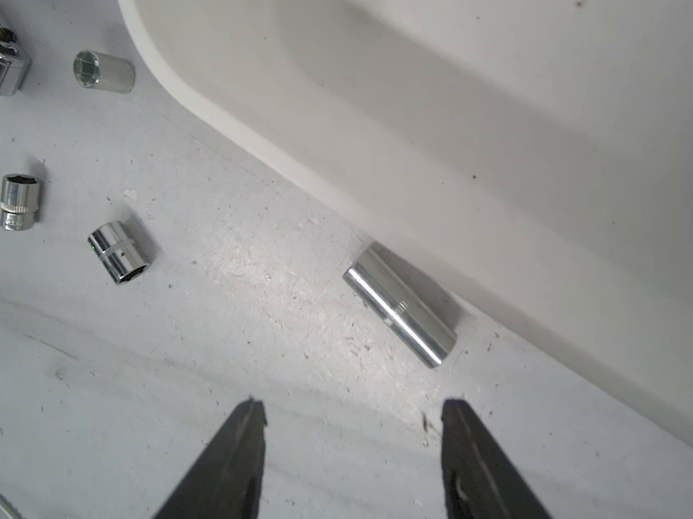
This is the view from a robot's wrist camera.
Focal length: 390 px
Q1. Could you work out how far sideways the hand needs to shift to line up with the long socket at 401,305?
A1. right 18 mm

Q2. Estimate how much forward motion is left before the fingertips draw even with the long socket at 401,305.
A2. 61 mm

